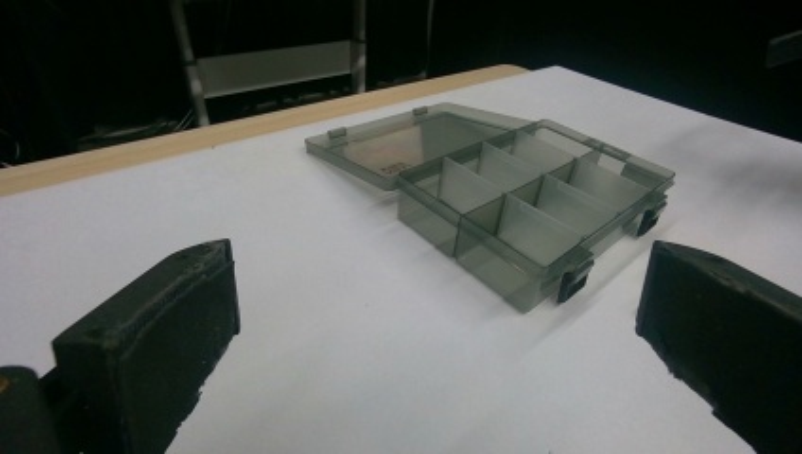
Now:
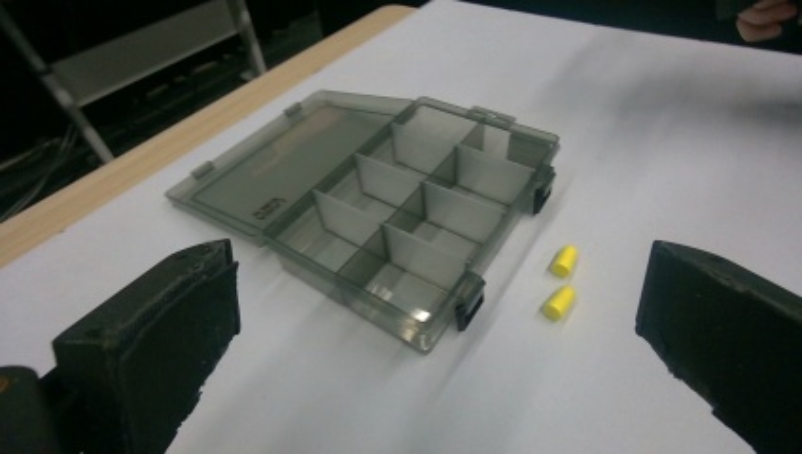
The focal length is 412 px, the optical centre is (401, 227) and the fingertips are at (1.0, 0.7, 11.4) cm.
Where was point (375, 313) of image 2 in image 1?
[491, 259]
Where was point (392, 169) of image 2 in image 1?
[516, 159]
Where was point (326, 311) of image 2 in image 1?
[432, 258]
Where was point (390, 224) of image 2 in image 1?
[513, 194]
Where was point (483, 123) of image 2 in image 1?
[599, 151]
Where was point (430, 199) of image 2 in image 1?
[545, 192]
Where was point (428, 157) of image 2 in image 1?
[549, 160]
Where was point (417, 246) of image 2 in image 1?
[532, 221]
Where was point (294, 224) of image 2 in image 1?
[422, 181]
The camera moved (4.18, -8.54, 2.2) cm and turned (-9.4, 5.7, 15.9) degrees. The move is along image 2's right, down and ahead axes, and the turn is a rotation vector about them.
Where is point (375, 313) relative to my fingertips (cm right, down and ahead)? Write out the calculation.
In image 1: (491, 259)
Lens distortion: small
Corrected for the turn = (491, 259) rotated by (9.4, -5.7, -15.9) degrees = (446, 172)
Disparity in y = 172 - 313 = -141 px
Pixels from centre = 172 - 227 = -55 px
Depth = (focal length * move down - pixels from centre * move ahead) / disparity = (412 * (-8.54) - (-55) * 2.2) / (-141) = (-3518.48 - (-121)) / (-141) = -3397.48 / (-141) = 24.1 cm
Right of the camera = (x - centre x) * depth / focal length = (375 - 401) * 24.1 / 412 = -1.5 cm
Down from the camera = (y - centre y) * depth / focal length = (313 - 227) * 24.1 / 412 = 5.0 cm
Offset = (right, down, depth) - fingertips = (-1.5, 5.0, 24.1) - (1.0, 0.7, 11.4) = (-2.5, 4.3, 12.7) cm
Between the fingers? no
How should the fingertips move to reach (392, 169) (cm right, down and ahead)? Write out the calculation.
In image 1: (516, 159)
Lens distortion: small
Corrected for the turn = (516, 159) rotated by (9.4, -5.7, -15.9) degrees = (445, 65)
Disparity in y = 65 - 169 = -104 px
Pixels from centre = 65 - 227 = -162 px
Depth = (focal length * move down - pixels from centre * move ahead) / disparity = (412 * (-8.54) - (-162) * 2.2) / (-104) = (-3518.48 - (-356.4)) / (-104) = -3162.08 / (-104) = 30.4 cm
Right of the camera = (x - centre x) * depth / focal length = (392 - 401) * 30.4 / 412 = -0.7 cm
Down from the camera = (y - centre y) * depth / focal length = (169 - 227) * 30.4 / 412 = -4.3 cm
Offset = (right, down, depth) - fingertips = (-0.7, -4.3, 30.4) - (1.0, 0.7, 11.4) = (-1.7, -5.0, 19.0) cm
Between the fingers? no
